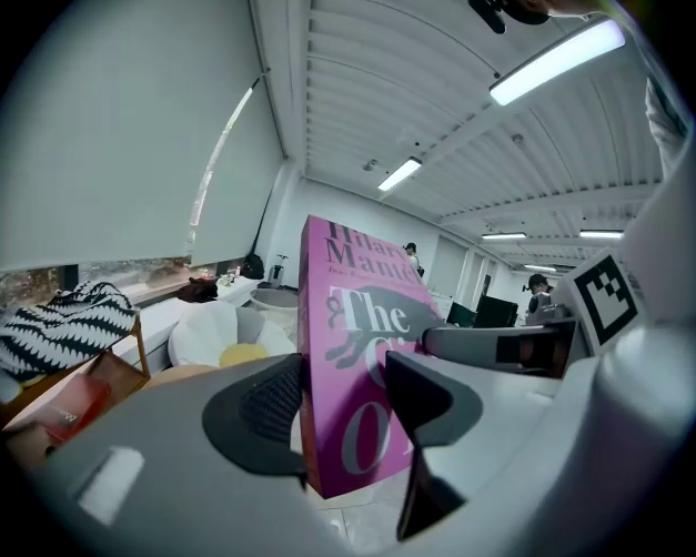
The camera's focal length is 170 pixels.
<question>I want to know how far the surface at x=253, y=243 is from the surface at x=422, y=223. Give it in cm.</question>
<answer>420</answer>
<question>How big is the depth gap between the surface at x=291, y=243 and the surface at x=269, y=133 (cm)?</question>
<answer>210</answer>
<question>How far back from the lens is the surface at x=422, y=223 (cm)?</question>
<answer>436</answer>
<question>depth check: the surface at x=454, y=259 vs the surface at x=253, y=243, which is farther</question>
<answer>surface at x=454, y=259</answer>
